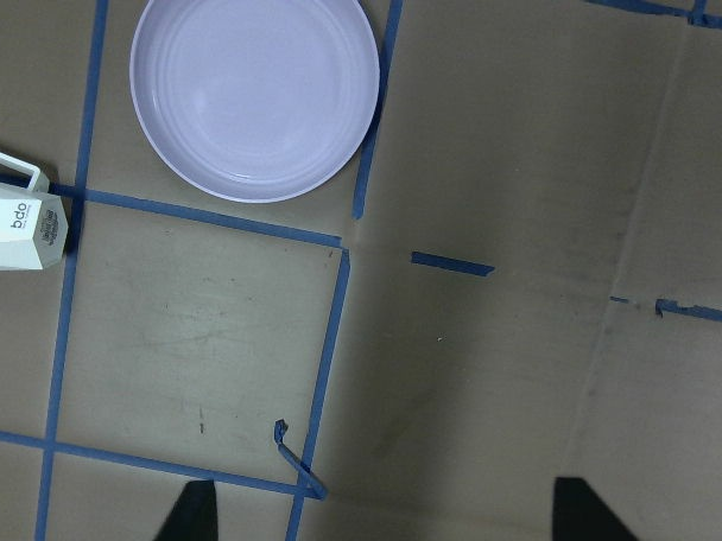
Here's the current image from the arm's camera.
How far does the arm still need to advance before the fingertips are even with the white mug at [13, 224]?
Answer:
Something like 11 in.
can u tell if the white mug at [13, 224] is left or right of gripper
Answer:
It's left for the white mug at [13, 224].
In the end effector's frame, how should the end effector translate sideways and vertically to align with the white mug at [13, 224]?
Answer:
The gripper should go 11 in to the left and 3 in up.
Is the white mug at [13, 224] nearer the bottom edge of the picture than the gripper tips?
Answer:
No.
